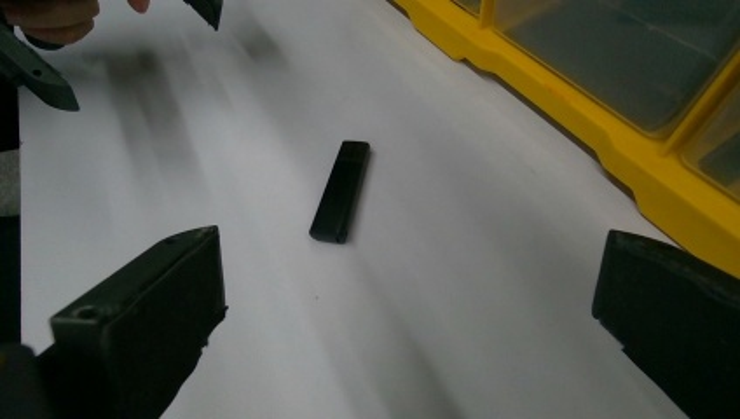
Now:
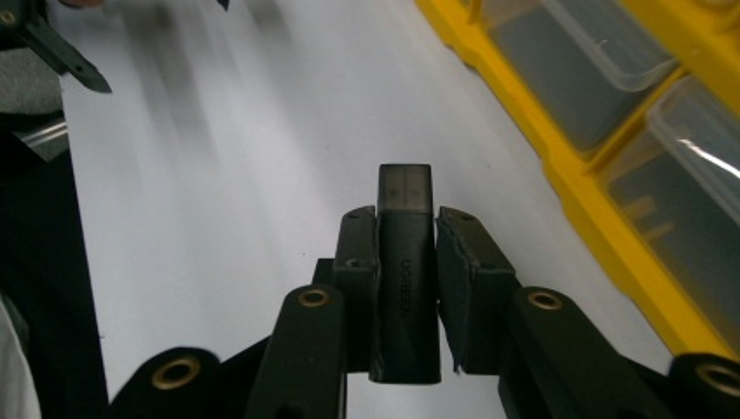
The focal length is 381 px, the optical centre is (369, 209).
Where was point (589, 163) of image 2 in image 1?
[666, 142]
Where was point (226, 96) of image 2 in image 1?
[216, 127]
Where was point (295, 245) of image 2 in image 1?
[306, 282]
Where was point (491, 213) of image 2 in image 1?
[549, 221]
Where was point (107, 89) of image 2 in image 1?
[74, 106]
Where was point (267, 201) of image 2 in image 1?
[268, 233]
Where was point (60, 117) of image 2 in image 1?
hidden
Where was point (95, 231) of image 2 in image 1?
[43, 288]
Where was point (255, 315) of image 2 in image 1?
[256, 380]
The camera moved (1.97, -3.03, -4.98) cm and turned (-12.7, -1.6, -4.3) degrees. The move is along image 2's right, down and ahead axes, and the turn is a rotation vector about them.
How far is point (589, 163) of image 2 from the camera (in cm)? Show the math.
In image 1: (666, 142)
Lens distortion: small
Without the rotation = (666, 142) rotated by (12.7, 1.6, 4.3) degrees = (710, 73)
Parallax in x = 710 - 589 = 121 px
Pixels from centre = 710 - 369 = 341 px
Depth = (focal length * move right - pixels from centre * move ahead) / parallax = (381 * 1.97 - 341 * (-4.98)) / 121 = (750.57 - (-1698.18)) / 121 = 2448.75 / 121 = 20.2 cm
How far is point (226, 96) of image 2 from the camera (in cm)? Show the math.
In image 1: (216, 127)
Lens distortion: small
Without the rotation = (216, 127) rotated by (12.7, 1.6, 4.3) degrees = (227, 22)
Parallax in y = 22 - 96 = -74 px
Pixels from centre = 22 - 209 = -187 px
Depth = (focal length * move down - pixels from centre * move ahead) / parallax = (381 * (-3.03) - (-187) * (-4.98)) / (-74) = (-1154.43 - 931.26) / (-74) = -2085.69 / (-74) = 28.2 cm
